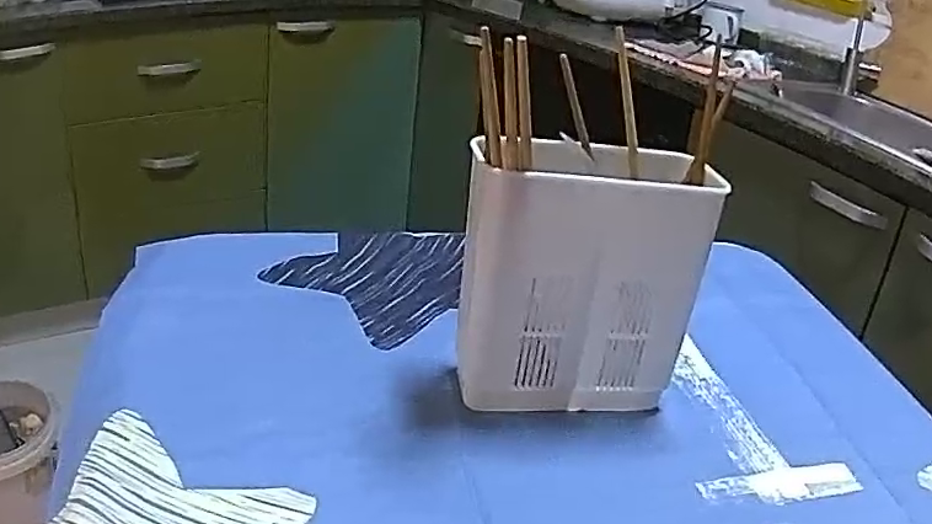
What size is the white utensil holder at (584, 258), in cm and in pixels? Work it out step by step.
Actual span ≈ 16.4 cm
Opposite edges: (582, 410), (601, 145)
Span in pixels = √((601 − 582)² + (410 − 145)²) = 266 px
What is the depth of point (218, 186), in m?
1.748
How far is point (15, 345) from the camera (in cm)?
167.7
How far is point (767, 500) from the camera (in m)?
0.411
